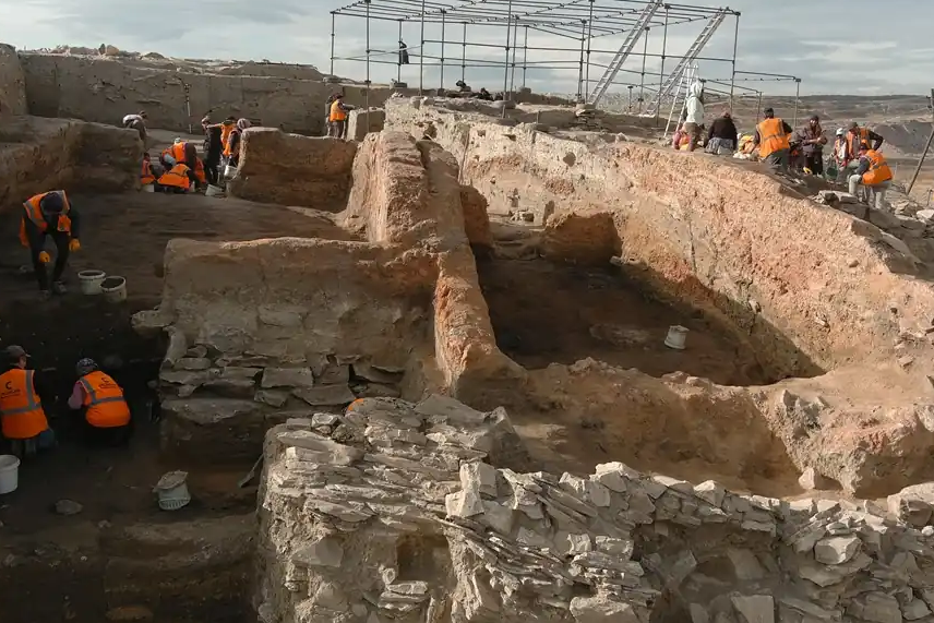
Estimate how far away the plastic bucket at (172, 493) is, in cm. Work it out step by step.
Edges: (172, 471), (172, 510)
Real size: about 28.5 cm
Size in the image = 510 - 471 = 39 px
Focal length: about 830 px
Distance from the camera = focal length * real size / size in the image = 830 * 28.5 / 39 = 606.5 cm
